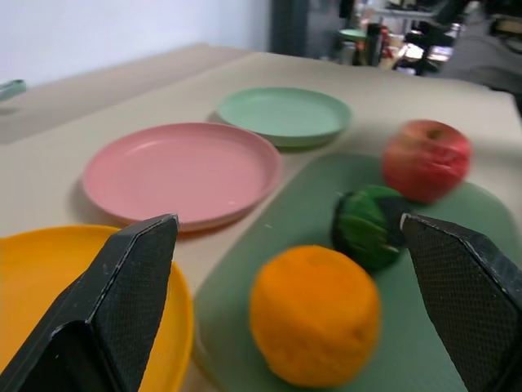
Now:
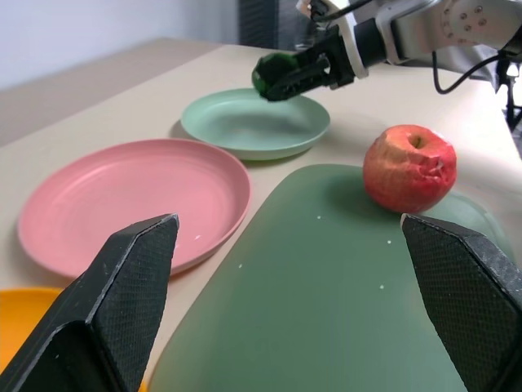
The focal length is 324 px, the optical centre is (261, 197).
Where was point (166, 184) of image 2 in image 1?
[204, 159]
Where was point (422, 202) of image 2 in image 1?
[433, 189]
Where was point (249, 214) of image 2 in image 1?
[276, 189]
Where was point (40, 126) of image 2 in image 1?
[93, 106]
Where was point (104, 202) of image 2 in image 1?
[150, 169]
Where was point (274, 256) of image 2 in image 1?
[297, 223]
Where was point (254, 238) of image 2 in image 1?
[280, 207]
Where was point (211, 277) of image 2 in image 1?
[241, 233]
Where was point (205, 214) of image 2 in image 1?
[238, 185]
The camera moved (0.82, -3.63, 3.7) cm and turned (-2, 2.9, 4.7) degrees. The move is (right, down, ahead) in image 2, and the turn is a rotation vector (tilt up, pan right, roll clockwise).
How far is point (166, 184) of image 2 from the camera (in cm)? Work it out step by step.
Same point in image 1: (204, 159)
Lens distortion: small
Corrected for the turn = (204, 159) rotated by (2, -2.9, -4.7) degrees = (183, 153)
Disparity in y = 153 - 184 = -31 px
Pixels from centre = 153 - 197 = -44 px
Depth = (focal length * move down - pixels from centre * move ahead) / disparity = (324 * (-3.63) - (-44) * 3.7) / (-31) = (-1176.12 - (-162.8)) / (-31) = -1013.32 / (-31) = 32.7 cm
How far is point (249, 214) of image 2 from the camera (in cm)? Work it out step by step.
Same point in image 1: (276, 189)
Lens distortion: small
Corrected for the turn = (276, 189) rotated by (2, -2.9, -4.7) degrees = (258, 177)
Disparity in y = 177 - 214 = -37 px
Pixels from centre = 177 - 197 = -20 px
Depth = (focal length * move down - pixels from centre * move ahead) / disparity = (324 * (-3.63) - (-20) * 3.7) / (-37) = (-1176.12 - (-74)) / (-37) = -1102.12 / (-37) = 29.8 cm
